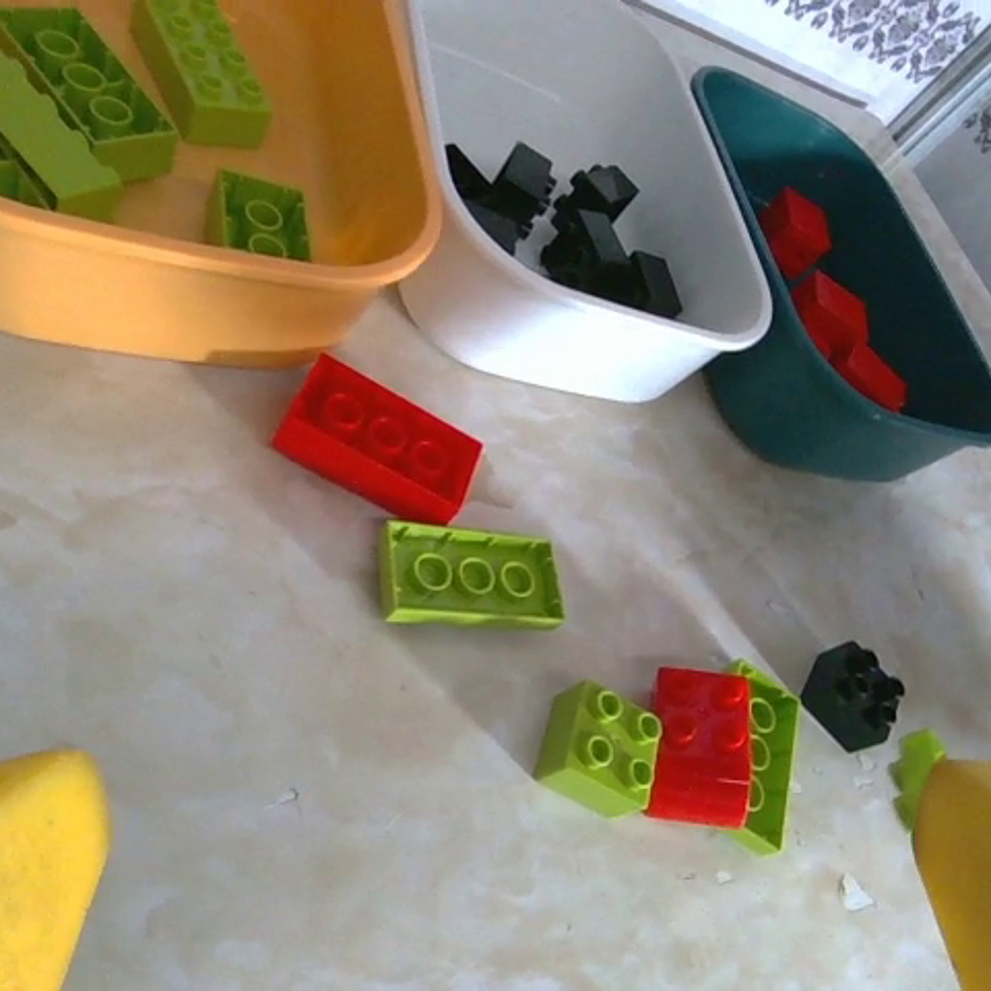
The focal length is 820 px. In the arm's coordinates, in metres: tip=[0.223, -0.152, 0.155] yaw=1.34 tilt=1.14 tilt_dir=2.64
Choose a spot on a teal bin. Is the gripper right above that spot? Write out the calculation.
Teal bin: pixel (828, 424)
Going straight down, the gripper lands at: (209, 935)
Gap right in the image ≈ 0.217 m
Gap up in the image ≈ 0.217 m
Image right, in the arm's axes = (cos(yaw), sin(yaw)) = (cos(1.34), sin(1.34)) = (0.229, 0.973)
Image up, in the arm's axes = (-sin(yaw), cos(yaw)) = (-0.973, 0.229)
Move = gap right × image right + gap up × image up = 0.217 × (0.229, 0.973) + 0.217 × (-0.973, 0.229) = (-0.161, 0.261) m
Target = tip + move = (0.223, -0.152) + (-0.161, 0.261) = (0.062, 0.109) m
Distance to move = √((-0.161)² + 0.261²) = 0.307 m
Lined up (within 0.02 m)? 0.307 ≥ 0.02, so no
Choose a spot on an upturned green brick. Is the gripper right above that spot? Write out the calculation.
Upturned green brick: pixel (471, 577)
Going straight down, the gripper lands at: (209, 935)
Gap right in the image ≈ 0.061 m
Gap up in the image ≈ 0.113 m
Image right, in the arm's axes = (cos(yaw), sin(yaw)) = (cos(1.34), sin(1.34)) = (0.229, 0.973)
Image up, in the arm's axes = (-sin(yaw), cos(yaw)) = (-0.973, 0.229)
Move = gap right × image right + gap up × image up = 0.061 × (0.229, 0.973) + 0.113 × (-0.973, 0.229) = (-0.096, 0.085) m
Target = tip + move = (0.223, -0.152) + (-0.096, 0.085) = (0.127, -0.067) m
Distance to move = √((-0.096)² + 0.085²) = 0.128 m
Lined up (within 0.02 m)? 0.128 ≥ 0.02, so no
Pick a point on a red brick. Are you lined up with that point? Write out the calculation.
Red brick: pixel (702, 746)
Going straight down, the gripper lands at: (209, 935)
Gap right in the image ≈ 0.142 m
Gap up in the image ≈ 0.064 m
Image right, in the arm's axes = (cos(yaw), sin(yaw)) = (cos(1.34), sin(1.34)) = (0.229, 0.973)
Image up, in the arm's axes = (-sin(yaw), cos(yaw)) = (-0.973, 0.229)
Move = gap right × image right + gap up × image up = 0.142 × (0.229, 0.973) + 0.064 × (-0.973, 0.229) = (-0.030, 0.153) m
Target = tip + move = (0.223, -0.152) + (-0.030, 0.153) = (0.193, 0.001) m
Distance to move = √((-0.030)² + 0.153²) = 0.156 m
Lined up (within 0.02 m)? 0.156 ≥ 0.02, so no
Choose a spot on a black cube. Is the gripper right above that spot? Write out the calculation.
Black cube: pixel (853, 696)
Going straight down, the gripper lands at: (209, 935)
Gap right in the image ≈ 0.227 m
Gap up in the image ≈ 0.100 m
Image right, in the arm's axes = (cos(yaw), sin(yaw)) = (cos(1.34), sin(1.34)) = (0.229, 0.973)
Image up, in the arm's axes = (-sin(yaw), cos(yaw)) = (-0.973, 0.229)
Move = gap right × image right + gap up × image up = 0.227 × (0.229, 0.973) + 0.100 × (-0.973, 0.229) = (-0.045, 0.244) m
Target = tip + move = (0.223, -0.152) + (-0.045, 0.244) = (0.178, 0.092) m
Distance to move = √((-0.045)² + 0.244²) = 0.248 m
Lined up (within 0.02 m)? 0.248 ≥ 0.02, so no
